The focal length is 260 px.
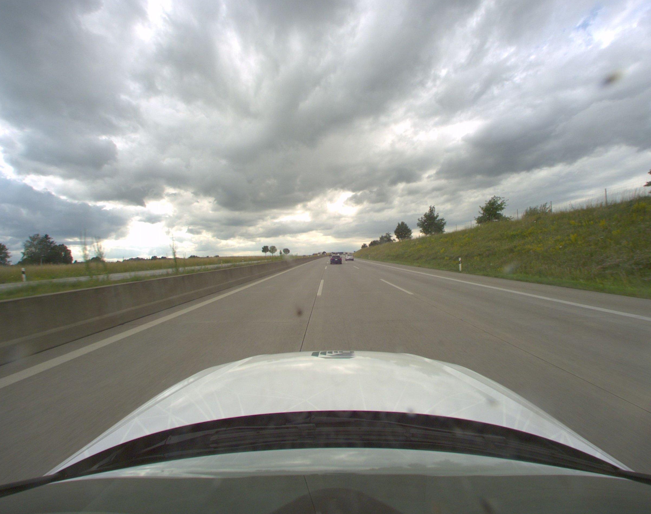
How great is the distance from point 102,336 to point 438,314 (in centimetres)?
715

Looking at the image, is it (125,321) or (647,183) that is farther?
(647,183)

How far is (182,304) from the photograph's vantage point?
331 inches

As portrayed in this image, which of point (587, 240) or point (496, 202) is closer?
point (587, 240)

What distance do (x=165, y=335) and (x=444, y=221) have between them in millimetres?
72364

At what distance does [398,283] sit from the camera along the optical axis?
41.9 ft

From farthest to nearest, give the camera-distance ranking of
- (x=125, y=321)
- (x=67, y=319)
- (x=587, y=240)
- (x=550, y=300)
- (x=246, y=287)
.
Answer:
(x=587, y=240)
(x=246, y=287)
(x=550, y=300)
(x=125, y=321)
(x=67, y=319)

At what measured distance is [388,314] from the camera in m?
6.36

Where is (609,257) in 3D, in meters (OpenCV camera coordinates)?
(15.00, 0.01, 13.55)

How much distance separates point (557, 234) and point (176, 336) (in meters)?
26.5

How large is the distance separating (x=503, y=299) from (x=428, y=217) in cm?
6353

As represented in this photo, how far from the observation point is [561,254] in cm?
1691

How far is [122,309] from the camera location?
6.23 m

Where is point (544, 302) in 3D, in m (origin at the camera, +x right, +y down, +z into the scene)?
(6.34, 1.31, 7.49)

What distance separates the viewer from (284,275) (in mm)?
19129

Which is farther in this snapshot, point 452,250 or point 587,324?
point 452,250

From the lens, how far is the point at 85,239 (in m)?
6.83

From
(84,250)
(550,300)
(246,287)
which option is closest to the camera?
(84,250)

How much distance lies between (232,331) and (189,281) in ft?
16.1

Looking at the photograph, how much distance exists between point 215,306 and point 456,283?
10.9 metres

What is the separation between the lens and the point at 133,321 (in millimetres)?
6372

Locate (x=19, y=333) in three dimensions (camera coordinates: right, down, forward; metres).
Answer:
(-4.82, 1.19, 4.23)

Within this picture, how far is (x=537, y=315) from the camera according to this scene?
6020mm
